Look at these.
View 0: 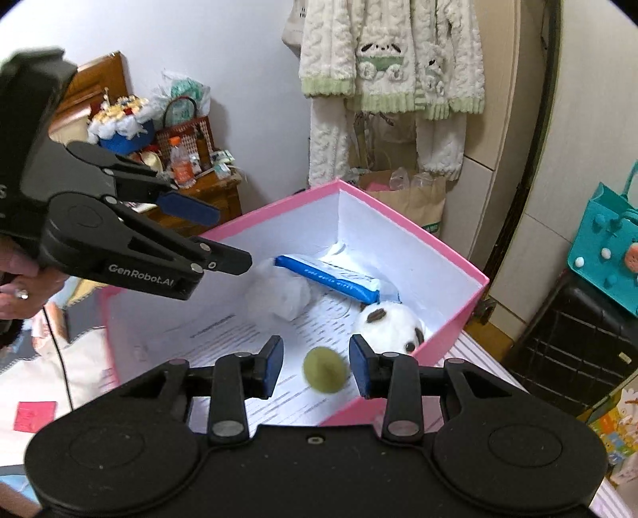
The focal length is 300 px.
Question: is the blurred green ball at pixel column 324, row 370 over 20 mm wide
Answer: Yep.

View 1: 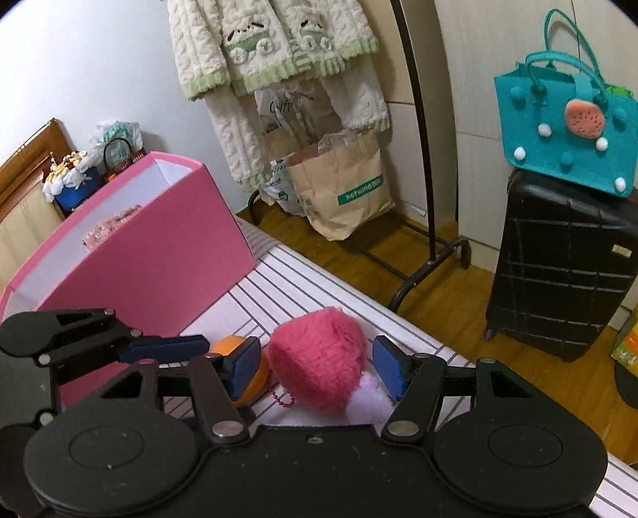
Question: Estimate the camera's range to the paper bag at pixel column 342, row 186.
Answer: 936 mm.

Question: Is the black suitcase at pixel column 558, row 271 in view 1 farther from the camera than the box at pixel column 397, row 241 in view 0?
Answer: Yep.

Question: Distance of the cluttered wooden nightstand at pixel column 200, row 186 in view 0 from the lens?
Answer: 883 mm.

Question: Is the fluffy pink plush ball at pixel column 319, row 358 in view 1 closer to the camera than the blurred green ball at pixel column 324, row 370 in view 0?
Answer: Yep.

